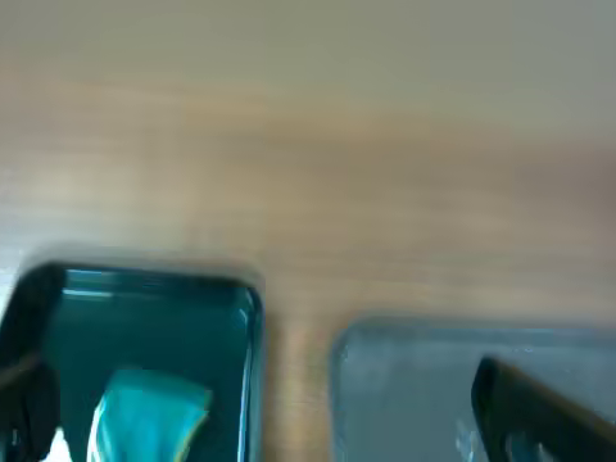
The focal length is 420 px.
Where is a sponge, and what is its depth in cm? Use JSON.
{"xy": [148, 413], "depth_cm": 27.3}
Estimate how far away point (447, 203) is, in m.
0.446
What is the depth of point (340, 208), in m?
0.425
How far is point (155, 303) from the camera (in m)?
0.344
